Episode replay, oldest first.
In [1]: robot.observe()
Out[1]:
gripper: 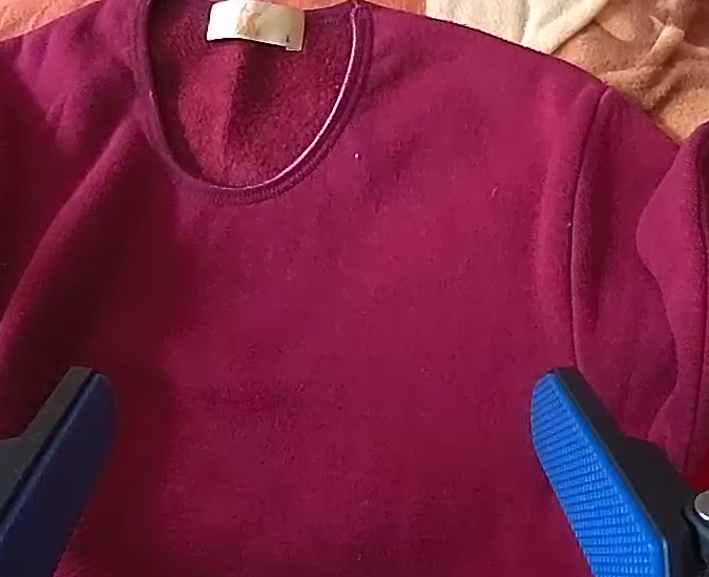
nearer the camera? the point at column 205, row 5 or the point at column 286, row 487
point at column 286, row 487
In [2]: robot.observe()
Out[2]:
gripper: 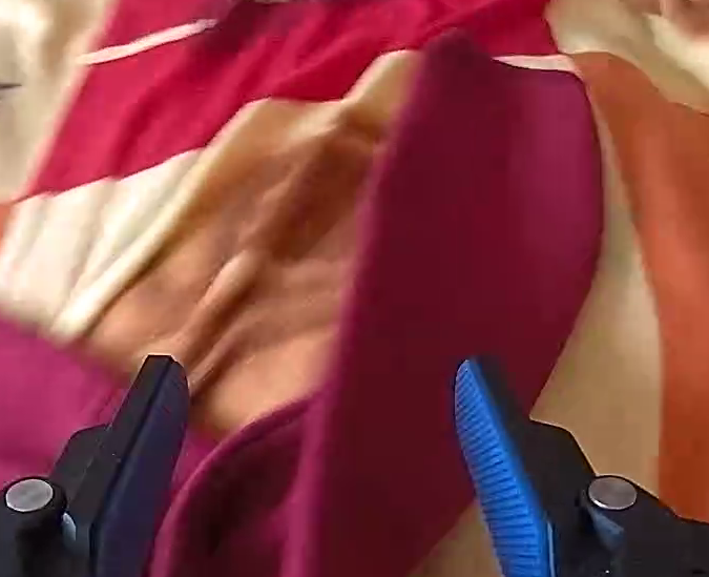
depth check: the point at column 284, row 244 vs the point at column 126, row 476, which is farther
point at column 284, row 244
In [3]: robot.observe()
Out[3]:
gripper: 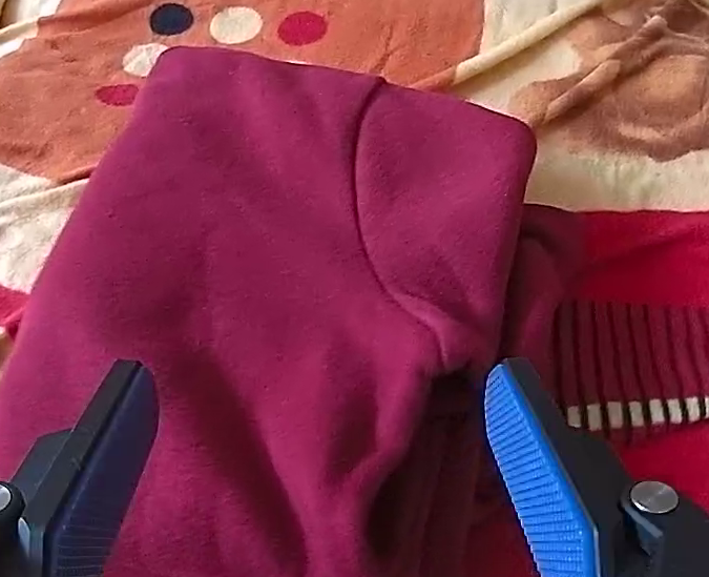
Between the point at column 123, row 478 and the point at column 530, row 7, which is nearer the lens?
point at column 123, row 478
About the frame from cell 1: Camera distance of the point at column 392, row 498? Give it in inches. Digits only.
8.0
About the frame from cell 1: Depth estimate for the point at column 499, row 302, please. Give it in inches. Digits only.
9.2
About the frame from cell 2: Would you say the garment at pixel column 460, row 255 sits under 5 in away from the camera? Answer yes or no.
No.
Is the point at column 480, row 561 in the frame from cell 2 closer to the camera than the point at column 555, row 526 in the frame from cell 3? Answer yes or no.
No.
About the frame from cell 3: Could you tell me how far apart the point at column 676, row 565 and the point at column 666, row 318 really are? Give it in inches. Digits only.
9.3
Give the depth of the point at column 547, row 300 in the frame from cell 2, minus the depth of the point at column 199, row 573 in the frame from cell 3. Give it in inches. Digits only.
1.4
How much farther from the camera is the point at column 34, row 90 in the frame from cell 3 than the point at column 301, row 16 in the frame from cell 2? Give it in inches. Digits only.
2.1
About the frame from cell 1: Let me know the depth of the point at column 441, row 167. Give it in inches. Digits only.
10.0
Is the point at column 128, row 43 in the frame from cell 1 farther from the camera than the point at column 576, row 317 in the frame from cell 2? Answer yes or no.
Yes.
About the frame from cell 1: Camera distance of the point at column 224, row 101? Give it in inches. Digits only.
10.7
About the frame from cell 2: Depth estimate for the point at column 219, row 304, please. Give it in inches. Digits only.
8.6
